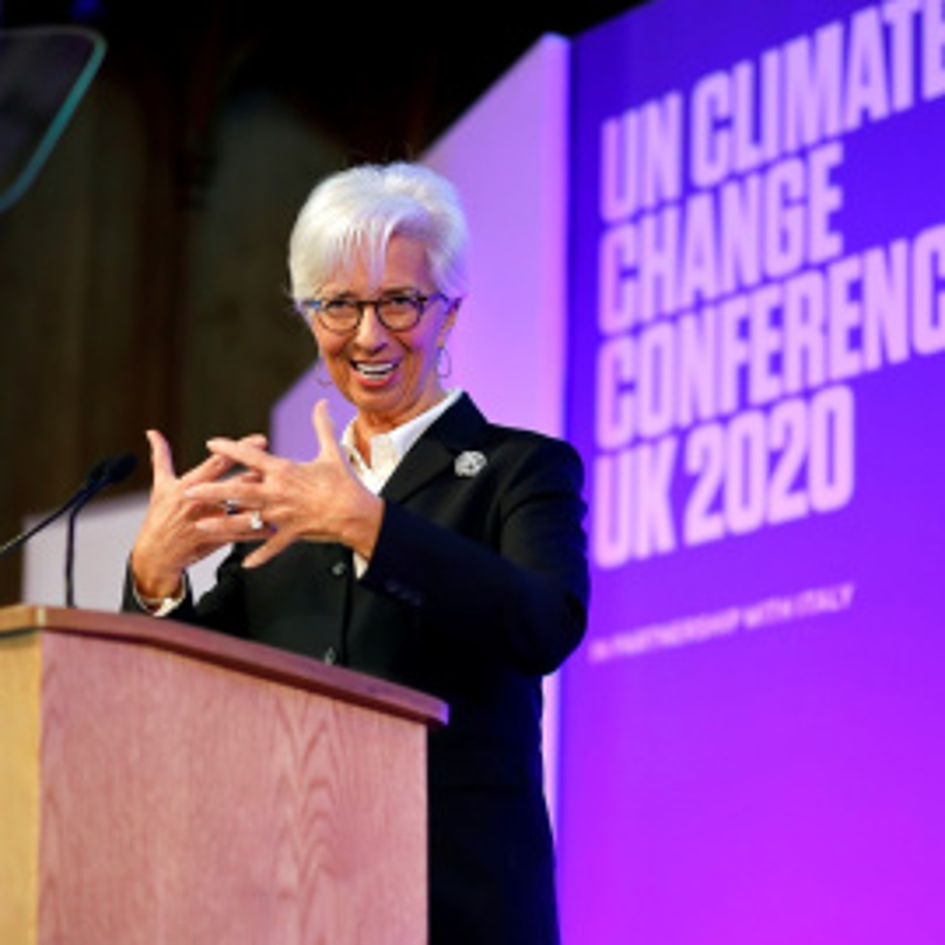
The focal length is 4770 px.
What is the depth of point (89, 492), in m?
5.621
